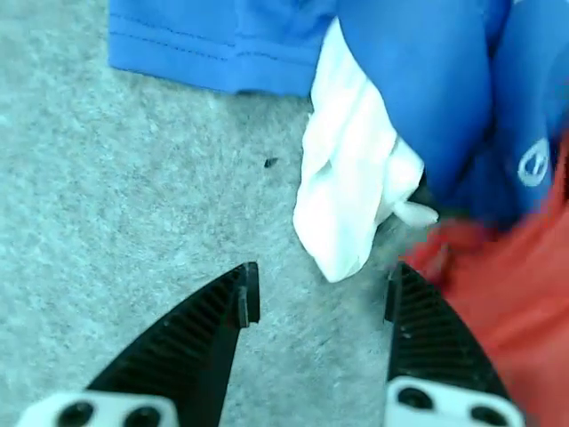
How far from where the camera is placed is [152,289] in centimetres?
18.3

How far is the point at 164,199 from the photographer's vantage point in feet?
0.564

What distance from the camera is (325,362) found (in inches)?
7.57

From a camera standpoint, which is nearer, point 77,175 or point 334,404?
point 77,175

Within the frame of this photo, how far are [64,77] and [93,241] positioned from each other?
0.068 meters

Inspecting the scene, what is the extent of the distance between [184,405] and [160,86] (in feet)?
0.399

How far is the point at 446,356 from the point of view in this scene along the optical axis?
0.089 m

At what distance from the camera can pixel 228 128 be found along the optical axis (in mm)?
164

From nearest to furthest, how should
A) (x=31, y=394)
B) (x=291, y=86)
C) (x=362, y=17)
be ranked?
(x=362, y=17) → (x=291, y=86) → (x=31, y=394)

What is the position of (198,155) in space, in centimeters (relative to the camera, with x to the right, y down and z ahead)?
(-3.1, -2.2, 16.7)

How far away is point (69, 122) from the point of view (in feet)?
0.536

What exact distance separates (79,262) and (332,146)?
0.121 meters

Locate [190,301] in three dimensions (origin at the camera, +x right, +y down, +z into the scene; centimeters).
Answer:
(-2.2, 2.5, 11.0)

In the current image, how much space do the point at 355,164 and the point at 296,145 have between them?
0.103 feet

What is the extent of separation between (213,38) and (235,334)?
4.19 inches

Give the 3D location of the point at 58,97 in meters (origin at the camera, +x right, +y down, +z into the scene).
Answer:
(-0.085, -0.044, 0.161)

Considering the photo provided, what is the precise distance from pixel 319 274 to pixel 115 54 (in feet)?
0.401

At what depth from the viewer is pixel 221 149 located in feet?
0.547

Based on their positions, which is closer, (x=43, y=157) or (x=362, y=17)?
(x=362, y=17)

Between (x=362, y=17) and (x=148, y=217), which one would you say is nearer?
(x=362, y=17)

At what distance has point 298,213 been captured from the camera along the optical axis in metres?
0.168

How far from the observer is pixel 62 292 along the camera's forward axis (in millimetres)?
182

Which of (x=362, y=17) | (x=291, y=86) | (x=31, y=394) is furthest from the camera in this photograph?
(x=31, y=394)
